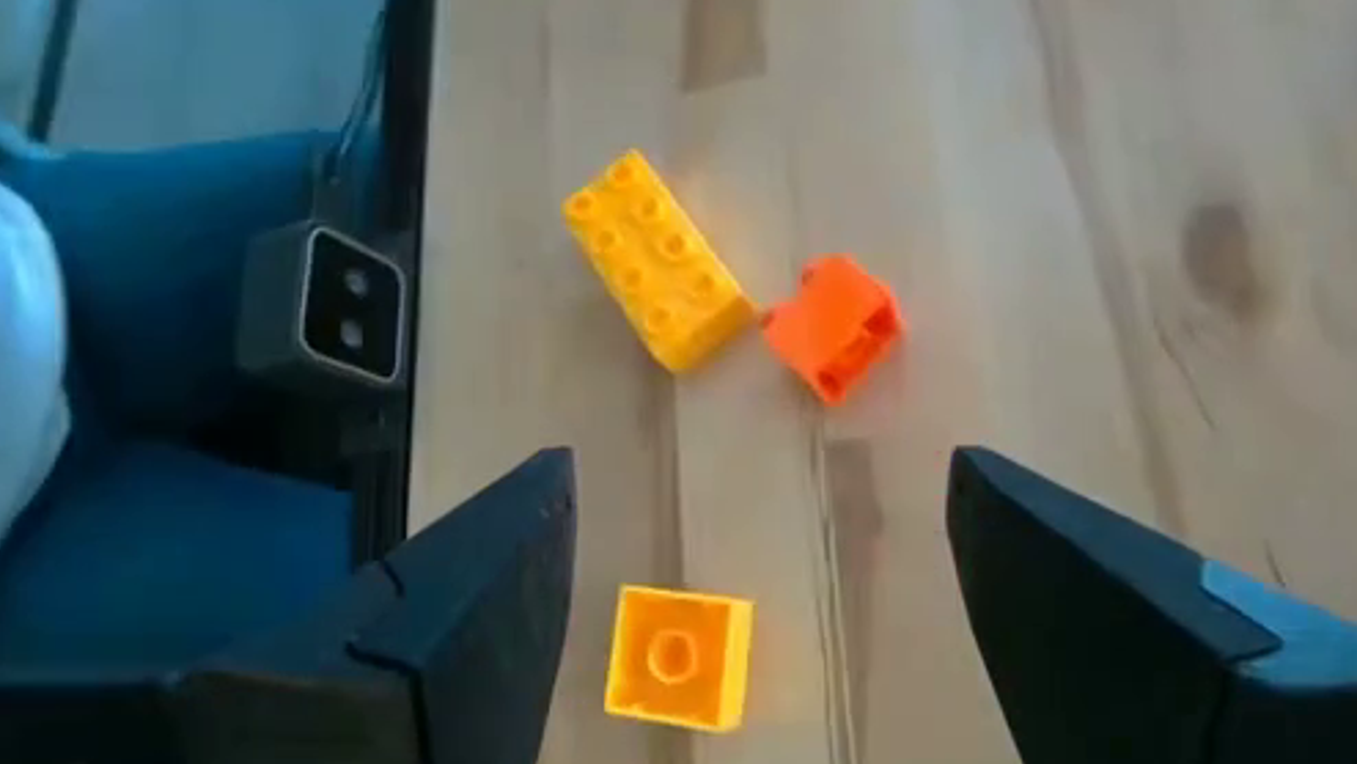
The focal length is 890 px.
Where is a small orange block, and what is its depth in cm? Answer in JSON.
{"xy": [679, 655], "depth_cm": 23.2}
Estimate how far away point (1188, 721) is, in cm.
6.3
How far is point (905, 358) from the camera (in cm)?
25.6
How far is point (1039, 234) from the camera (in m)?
0.255
